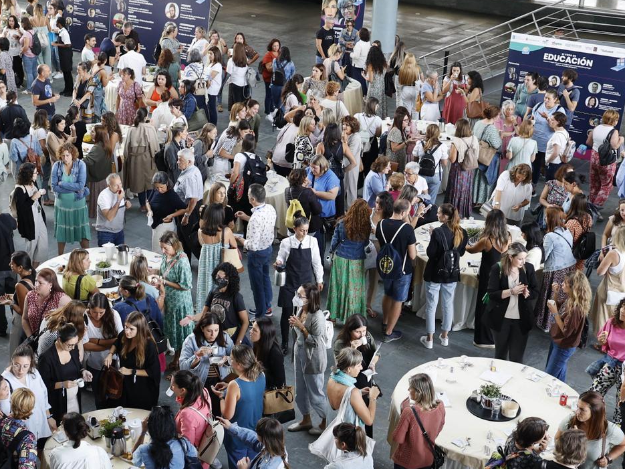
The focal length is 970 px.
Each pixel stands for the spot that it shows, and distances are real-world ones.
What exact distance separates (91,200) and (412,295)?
3628mm

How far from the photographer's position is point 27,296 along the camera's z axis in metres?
6.95

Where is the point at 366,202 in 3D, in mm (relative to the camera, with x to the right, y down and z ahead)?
(478, -288, 8820)

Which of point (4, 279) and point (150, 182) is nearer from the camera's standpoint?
point (4, 279)

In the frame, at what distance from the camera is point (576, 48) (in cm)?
1289

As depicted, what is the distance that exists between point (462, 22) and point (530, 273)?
16069 mm

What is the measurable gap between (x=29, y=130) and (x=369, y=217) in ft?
14.3

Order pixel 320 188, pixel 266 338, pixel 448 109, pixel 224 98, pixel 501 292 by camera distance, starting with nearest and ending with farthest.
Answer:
pixel 266 338
pixel 501 292
pixel 320 188
pixel 448 109
pixel 224 98

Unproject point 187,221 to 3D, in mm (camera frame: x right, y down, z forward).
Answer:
(-1104, -118, 8505)

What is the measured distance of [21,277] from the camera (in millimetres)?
7224

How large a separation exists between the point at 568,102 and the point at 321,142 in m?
3.70

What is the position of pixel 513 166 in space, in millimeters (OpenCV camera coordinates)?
(1967, -673, 9851)

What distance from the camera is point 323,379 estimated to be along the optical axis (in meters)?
7.35

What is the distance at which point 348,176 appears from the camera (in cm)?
1024

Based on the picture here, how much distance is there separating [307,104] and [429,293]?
12.8 ft

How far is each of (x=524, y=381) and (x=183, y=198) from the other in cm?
349

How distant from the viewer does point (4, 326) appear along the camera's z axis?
8564mm

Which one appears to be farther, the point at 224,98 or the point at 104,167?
the point at 224,98

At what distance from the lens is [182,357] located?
6410 mm

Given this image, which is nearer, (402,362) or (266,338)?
(266,338)

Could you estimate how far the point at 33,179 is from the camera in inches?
343

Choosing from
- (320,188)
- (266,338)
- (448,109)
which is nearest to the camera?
(266,338)

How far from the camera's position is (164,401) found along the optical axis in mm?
7599
